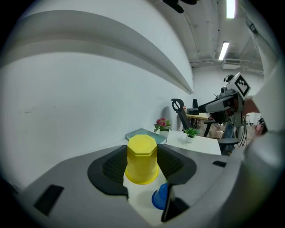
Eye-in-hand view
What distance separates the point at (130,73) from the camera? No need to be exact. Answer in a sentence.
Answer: From the viewpoint of this photo, the point at (130,73) is 18 inches away.
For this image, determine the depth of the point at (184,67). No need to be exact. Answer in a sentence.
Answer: From where the picture was taken, the point at (184,67) is about 47 inches away.
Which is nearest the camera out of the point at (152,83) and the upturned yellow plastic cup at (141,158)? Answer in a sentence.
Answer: Looking at the point at (152,83) and the upturned yellow plastic cup at (141,158), the camera sits closer to the upturned yellow plastic cup at (141,158).
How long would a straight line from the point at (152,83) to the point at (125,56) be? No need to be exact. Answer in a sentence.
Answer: Taking depth into account, the point at (152,83) and the point at (125,56) are 14 inches apart.
